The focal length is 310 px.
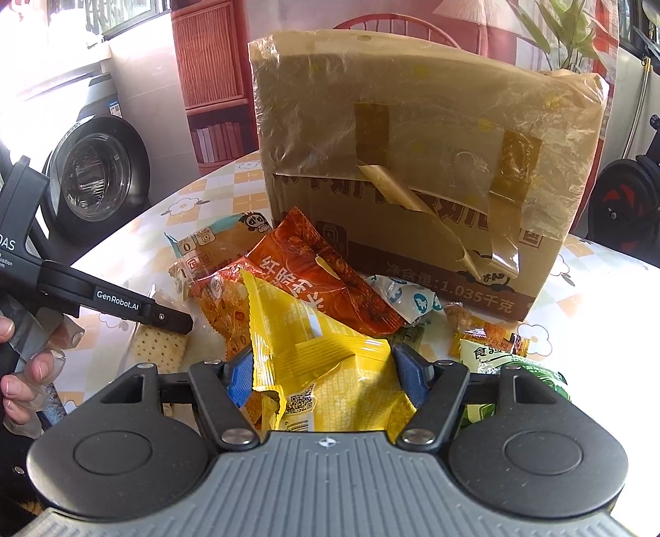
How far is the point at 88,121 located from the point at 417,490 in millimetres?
1179

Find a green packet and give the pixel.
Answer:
(510,358)

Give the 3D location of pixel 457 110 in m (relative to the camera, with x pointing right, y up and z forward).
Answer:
(0.087, 0.110, 0.173)

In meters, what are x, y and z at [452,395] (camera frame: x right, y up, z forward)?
(0.033, -0.032, 0.071)

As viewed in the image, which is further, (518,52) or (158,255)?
(518,52)

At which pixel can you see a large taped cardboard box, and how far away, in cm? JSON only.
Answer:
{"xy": [412, 165], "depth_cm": 21.6}

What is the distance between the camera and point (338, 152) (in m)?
0.241

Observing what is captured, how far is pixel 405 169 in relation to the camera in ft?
0.728

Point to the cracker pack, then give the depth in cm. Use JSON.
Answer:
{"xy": [156, 351], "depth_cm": 20.6}

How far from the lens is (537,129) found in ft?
0.497

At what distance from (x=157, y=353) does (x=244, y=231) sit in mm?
139

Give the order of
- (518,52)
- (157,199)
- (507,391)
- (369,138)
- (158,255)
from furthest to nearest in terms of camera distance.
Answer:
(157,199) > (518,52) > (158,255) > (369,138) > (507,391)

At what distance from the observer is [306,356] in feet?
0.388

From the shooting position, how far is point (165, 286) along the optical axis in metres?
0.323

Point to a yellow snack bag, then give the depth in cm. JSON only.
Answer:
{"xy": [318, 363], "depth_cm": 11.7}

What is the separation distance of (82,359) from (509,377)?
359 mm

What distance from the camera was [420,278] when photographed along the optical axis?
0.929ft

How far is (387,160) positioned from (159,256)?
315 millimetres

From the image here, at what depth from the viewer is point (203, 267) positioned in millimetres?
264

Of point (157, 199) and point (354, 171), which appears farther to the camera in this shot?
point (157, 199)

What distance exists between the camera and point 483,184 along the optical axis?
195mm
